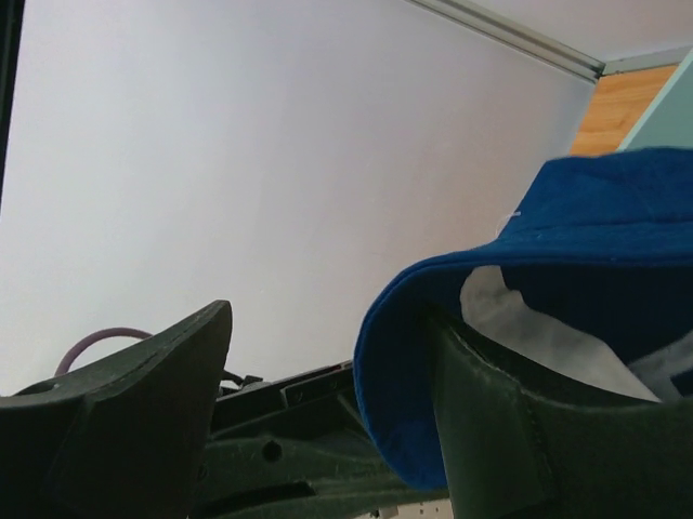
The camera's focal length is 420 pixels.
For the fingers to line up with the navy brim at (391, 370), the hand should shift 22 mm to the right.
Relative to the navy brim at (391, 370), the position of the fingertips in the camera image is higher.
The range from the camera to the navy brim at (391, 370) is 137 mm.
